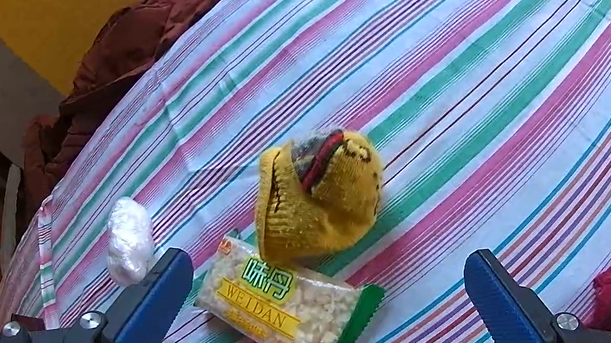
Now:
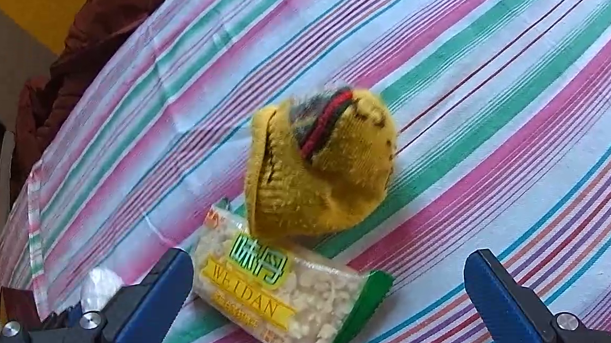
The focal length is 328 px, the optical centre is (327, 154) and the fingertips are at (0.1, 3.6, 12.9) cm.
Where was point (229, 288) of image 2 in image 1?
[242, 304]
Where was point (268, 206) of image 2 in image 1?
[275, 231]
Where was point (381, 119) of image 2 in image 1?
[367, 155]
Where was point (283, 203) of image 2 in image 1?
[288, 228]
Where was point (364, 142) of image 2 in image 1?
[353, 174]
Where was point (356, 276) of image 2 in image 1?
[352, 289]
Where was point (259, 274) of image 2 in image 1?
[268, 291]
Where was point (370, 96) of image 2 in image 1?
[358, 137]
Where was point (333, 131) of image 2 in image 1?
[328, 167]
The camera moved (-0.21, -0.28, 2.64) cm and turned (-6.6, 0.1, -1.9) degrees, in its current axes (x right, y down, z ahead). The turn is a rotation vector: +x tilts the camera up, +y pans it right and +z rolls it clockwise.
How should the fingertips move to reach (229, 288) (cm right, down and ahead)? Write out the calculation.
In image 1: (242, 304)
Lens distortion: too large to triangulate
Estimated depth ≈ 14.6 cm
Right of the camera ≈ -4.8 cm
Down from the camera ≈ 6.5 cm
Offset = (right, down, depth) - fingertips = (-4.8, 6.5, 14.6) - (0.1, 3.6, 12.9) = (-4.9, 2.9, 1.7) cm
Would closing now pinch that exact spot? no
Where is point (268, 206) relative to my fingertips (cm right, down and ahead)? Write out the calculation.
In image 1: (275, 231)
Lens distortion: too large to triangulate
Estimated depth ≈ 13.6 cm
Right of the camera = (x - centre x) * depth / focal length = (268 - 327) * 13.6 / 328 = -2.4 cm
Down from the camera = (y - centre y) * depth / focal length = (206 - 154) * 13.6 / 328 = 2.2 cm
Offset = (right, down, depth) - fingertips = (-2.4, 2.2, 13.6) - (0.1, 3.6, 12.9) = (-2.5, -1.4, 0.7) cm
Would closing now pinch that exact spot? maybe
